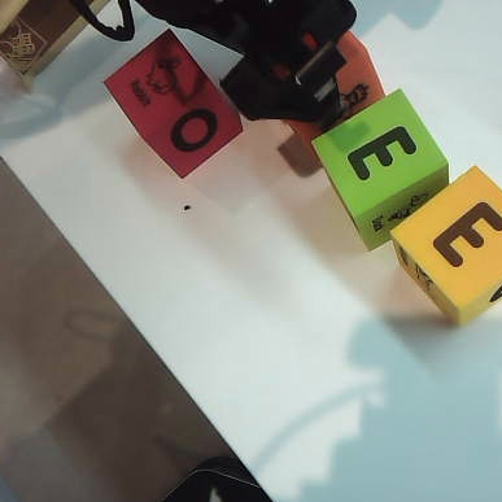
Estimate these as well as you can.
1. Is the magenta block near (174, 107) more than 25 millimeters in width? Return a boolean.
true
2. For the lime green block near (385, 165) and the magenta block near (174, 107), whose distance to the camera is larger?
the magenta block
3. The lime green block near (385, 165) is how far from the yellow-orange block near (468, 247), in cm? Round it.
about 6 centimeters
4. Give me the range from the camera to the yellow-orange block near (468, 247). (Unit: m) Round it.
about 0.27 meters
